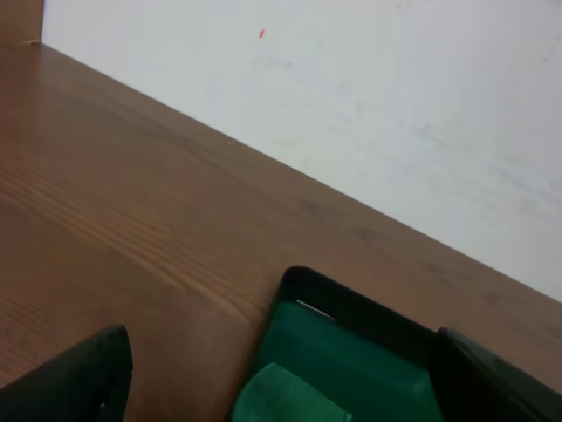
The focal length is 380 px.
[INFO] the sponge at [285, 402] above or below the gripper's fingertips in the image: below
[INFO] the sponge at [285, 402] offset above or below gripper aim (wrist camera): 6 in down
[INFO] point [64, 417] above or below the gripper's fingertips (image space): below
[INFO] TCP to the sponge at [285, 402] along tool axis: 4 in
